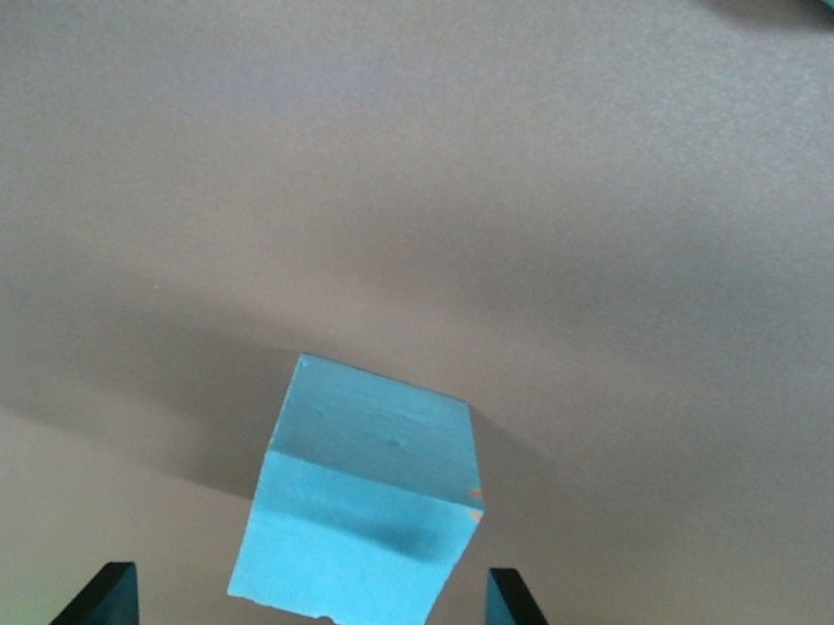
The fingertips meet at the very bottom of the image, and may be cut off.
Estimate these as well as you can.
1. Say the depth of the light blue block at x=367, y=508. Round it.
Its depth is about 16 cm.
2. camera view, up or down, to get the fingers pointed at the light blue block at x=367, y=508
In the picture, up.
3. Is the light blue block at x=367, y=508 left or right of the robot hand?
Right, I think.
